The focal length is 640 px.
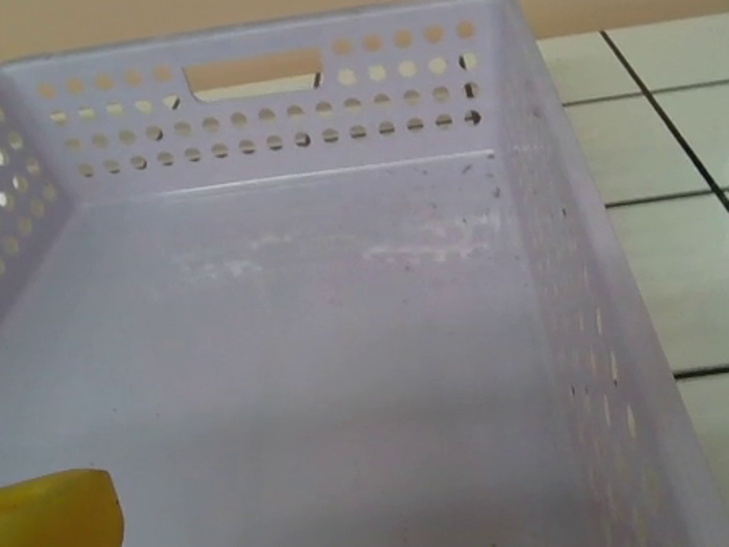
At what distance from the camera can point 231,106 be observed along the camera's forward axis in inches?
13.05

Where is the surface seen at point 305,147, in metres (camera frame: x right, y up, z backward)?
(-0.031, 0.066, -0.340)

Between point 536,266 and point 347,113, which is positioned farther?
point 347,113

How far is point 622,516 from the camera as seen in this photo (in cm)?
15.0

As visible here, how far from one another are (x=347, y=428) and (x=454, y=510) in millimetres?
48

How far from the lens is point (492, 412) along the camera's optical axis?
0.215 metres

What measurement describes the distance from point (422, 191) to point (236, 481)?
16.5 centimetres

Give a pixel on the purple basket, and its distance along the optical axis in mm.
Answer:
(256, 113), 333 mm

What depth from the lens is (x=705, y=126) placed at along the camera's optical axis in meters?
0.322

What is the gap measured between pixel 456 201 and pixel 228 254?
111 mm

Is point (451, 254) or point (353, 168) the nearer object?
point (451, 254)

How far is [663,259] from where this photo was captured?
25.6 cm

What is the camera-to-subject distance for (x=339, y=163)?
0.344m

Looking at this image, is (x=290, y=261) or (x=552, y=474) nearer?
(x=552, y=474)

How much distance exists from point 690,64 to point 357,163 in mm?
216

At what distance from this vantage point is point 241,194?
0.347 meters

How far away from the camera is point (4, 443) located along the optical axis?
0.248 meters

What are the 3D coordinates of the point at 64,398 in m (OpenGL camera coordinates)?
(-0.116, -0.048, -0.260)
